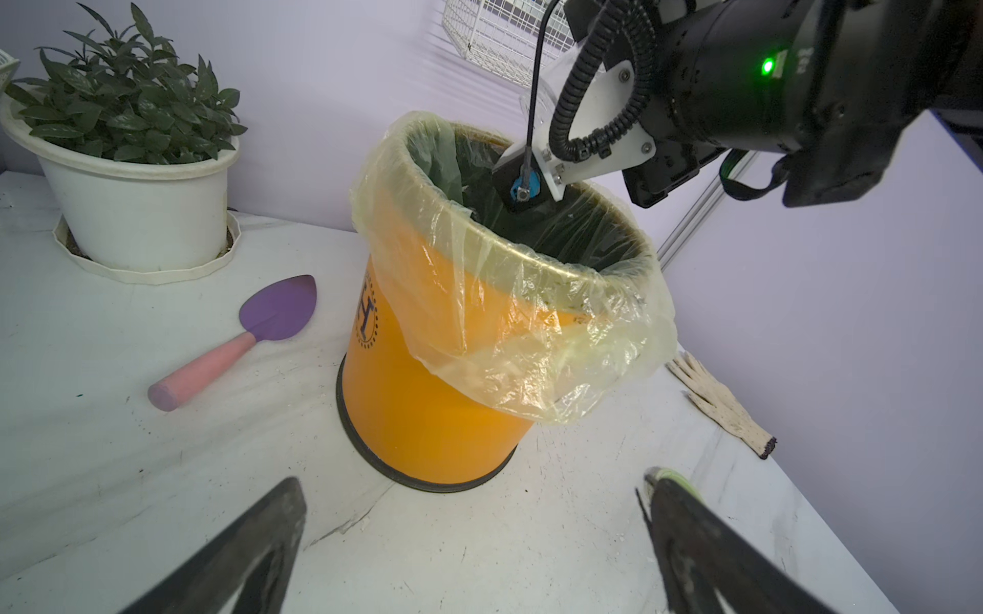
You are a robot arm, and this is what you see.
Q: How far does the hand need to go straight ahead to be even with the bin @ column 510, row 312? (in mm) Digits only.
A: 111
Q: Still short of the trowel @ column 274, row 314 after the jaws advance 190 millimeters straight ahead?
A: yes
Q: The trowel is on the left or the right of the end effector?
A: left
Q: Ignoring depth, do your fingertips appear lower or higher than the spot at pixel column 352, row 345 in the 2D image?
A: lower
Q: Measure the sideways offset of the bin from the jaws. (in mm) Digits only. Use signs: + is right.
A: 15
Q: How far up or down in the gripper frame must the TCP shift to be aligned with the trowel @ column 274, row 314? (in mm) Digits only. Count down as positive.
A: 109
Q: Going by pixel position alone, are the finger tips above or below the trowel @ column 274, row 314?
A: below
